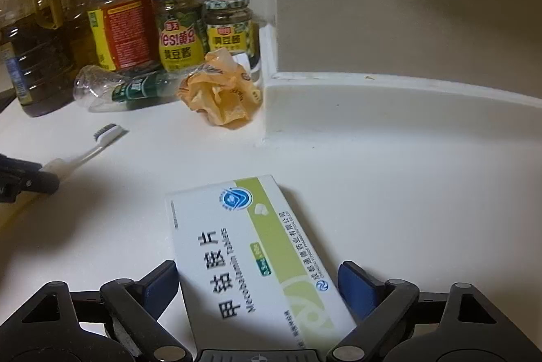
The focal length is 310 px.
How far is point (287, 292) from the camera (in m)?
0.12
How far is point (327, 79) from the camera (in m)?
0.24
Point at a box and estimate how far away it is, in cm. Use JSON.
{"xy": [258, 288], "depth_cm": 12.3}
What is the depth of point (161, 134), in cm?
29.3
